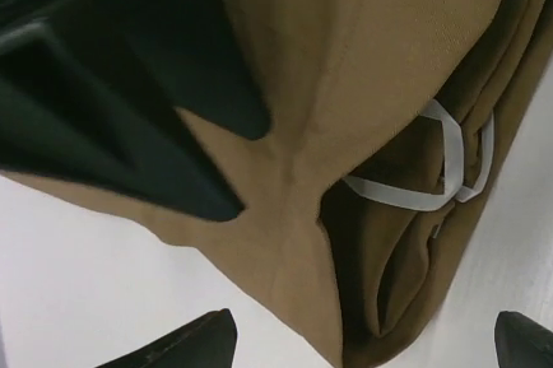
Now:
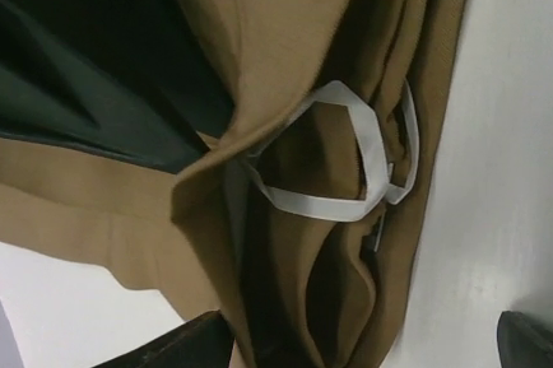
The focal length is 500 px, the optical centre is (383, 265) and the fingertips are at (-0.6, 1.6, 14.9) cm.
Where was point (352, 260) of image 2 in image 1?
[420, 244]
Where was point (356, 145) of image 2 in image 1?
[442, 152]
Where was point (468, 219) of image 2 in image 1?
[517, 220]
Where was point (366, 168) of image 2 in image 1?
[446, 171]
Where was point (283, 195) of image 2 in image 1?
[372, 186]
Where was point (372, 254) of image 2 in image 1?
[432, 239]
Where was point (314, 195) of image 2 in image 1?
[399, 186]
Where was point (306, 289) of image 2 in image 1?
[385, 265]
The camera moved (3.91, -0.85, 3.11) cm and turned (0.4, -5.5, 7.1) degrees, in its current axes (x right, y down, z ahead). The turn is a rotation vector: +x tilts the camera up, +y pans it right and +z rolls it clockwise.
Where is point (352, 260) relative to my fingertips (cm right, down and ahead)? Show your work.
Same point in image 1: (420, 244)
Lens distortion: small
Corrected for the turn = (420, 244) rotated by (-0.4, 5.5, -7.1) degrees = (466, 240)
Disparity in x = 466 − 352 = 114 px
Pixels from centre = 466 − 383 = 83 px
Depth = (focal length × move right − pixels from centre × move ahead) ÷ disparity = (500 × 3.91 − 83 × 3.11) ÷ 114 = (1955 − 258.13) ÷ 114 = 1696.87 ÷ 114 = 14.9 cm
Right of the camera = (x − centre x) × depth ÷ focal length = (352 − 383) × 14.9 ÷ 500 = -0.9 cm
Down from the camera = (y − centre y) × depth ÷ focal length = (260 − 265) × 14.9 ÷ 500 = -0.1 cm
From the fingertips = (right, down, depth) − fingertips = (-0.9, -0.1, 14.9) − (-0.6, 1.6, 14.9) = (-0.3, -1.7, 0.0) cm
Is that point where the fingertips would close? maybe
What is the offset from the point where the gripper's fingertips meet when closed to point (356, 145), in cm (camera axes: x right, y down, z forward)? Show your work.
Same point in image 1: (442, 152)
Lens distortion: small
Corrected for the turn = (442, 152) rotated by (-0.4, 5.5, -7.1) degrees = (477, 145)
Disparity in x = 477 − 356 = 121 px
Pixels from centre = 477 − 383 = 94 px
Depth = (focal length × move right − pixels from centre × move ahead) ÷ disparity = (500 × 3.91 − 94 × 3.11) ÷ 121 = (1955 − 292.34) ÷ 121 = 1662.66 ÷ 121 = 13.7 cm
Right of the camera = (x − centre x) × depth ÷ focal length = (356 − 383) × 13.7 ÷ 500 = -0.7 cm
Down from the camera = (y − centre y) × depth ÷ focal length = (145 − 265) × 13.7 ÷ 500 = -3.3 cm
From the fingertips = (right, down, depth) − fingertips = (-0.7, -3.3, 13.7) − (-0.6, 1.6, 14.9) = (-0.1, -4.9, -1.2) cm
Is that point where the fingertips would close? no
